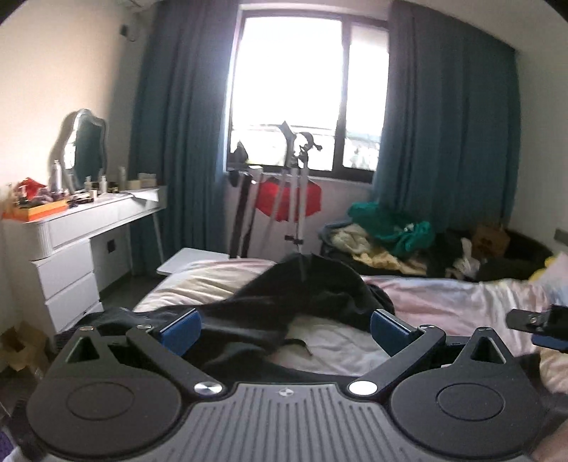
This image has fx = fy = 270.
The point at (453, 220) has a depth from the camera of 1.78 metres.
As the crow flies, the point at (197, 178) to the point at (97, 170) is 0.79 metres.
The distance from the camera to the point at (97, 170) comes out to 1.47 metres.
